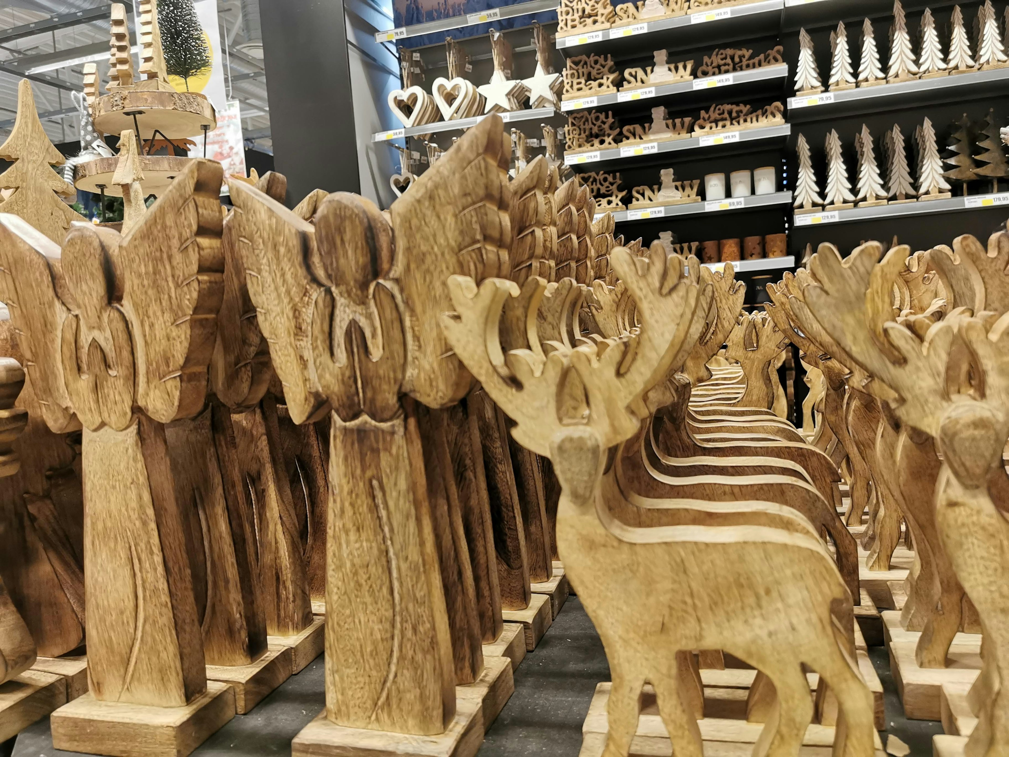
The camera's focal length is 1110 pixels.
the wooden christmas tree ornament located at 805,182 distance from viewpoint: 307.6 centimeters.
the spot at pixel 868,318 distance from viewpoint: 99.9 centimeters.
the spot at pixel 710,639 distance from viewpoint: 98.8 centimeters.
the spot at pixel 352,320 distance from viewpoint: 106.7 centimeters.
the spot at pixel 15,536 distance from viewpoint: 121.7 centimeters.
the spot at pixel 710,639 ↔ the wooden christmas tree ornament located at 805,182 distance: 232.1 centimeters.
